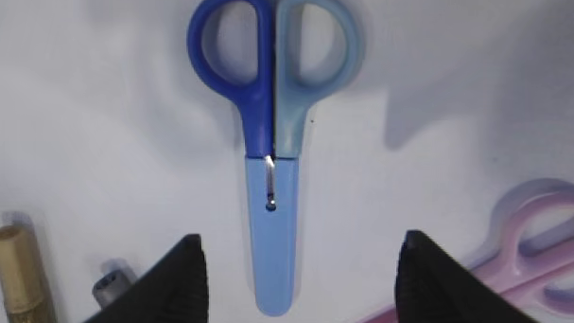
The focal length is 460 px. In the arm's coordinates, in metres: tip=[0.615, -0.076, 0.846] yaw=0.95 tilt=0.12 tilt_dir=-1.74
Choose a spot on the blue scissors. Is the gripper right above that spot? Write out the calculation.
Blue scissors: pixel (271, 128)
Spot straight below the gripper: (311, 159)
Offset right in the picture ≈ -0.013 m
Offset up in the picture ≈ 0.013 m
Picture right, in the arm's axes = (cos(yaw), sin(yaw)) = (cos(0.95), sin(0.95)) = (0.582, 0.813)
Picture up, in the arm's axes = (-sin(yaw), cos(yaw)) = (-0.813, 0.582)
Move = offset right × picture right + offset up × picture up = -0.013 × (0.582, 0.813) + 0.013 × (-0.813, 0.582) = (-0.018, -0.003) m
New position = tip + move = (0.615, -0.076) + (-0.018, -0.003) = (0.597, -0.079) m
Length of the move = √((-0.018)² + (-0.003)²) = 0.018 m
Lined up (within 0.02 m)? 0.018 < 0.02, so yes
